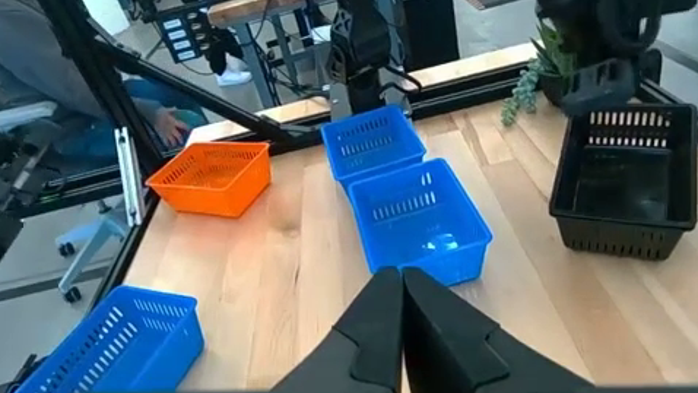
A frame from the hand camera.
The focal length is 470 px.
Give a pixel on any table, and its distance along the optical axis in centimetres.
(289, 298), 50.0 cm

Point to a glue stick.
I'd need a view that shows the glue stick, and this one doesn't.

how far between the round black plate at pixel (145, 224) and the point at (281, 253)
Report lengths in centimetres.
There isn't a round black plate in this view.

